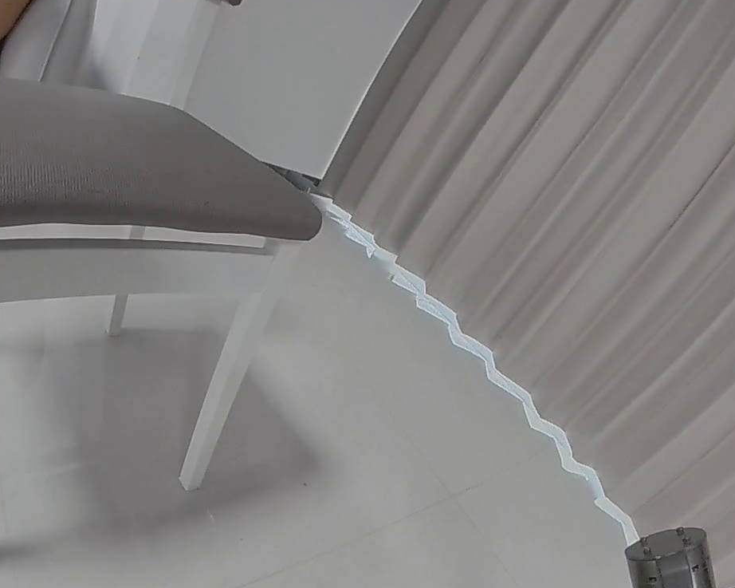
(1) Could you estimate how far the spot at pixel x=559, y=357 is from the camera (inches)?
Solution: 56.1 in.
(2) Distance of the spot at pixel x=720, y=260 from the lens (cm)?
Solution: 109.5 cm.
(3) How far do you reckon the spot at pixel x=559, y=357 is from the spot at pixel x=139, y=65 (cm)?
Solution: 155.6 cm.
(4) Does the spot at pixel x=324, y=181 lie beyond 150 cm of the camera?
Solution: Yes.
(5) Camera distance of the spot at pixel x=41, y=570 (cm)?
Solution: 33.1 cm.
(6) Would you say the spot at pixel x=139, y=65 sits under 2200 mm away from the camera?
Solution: Yes.
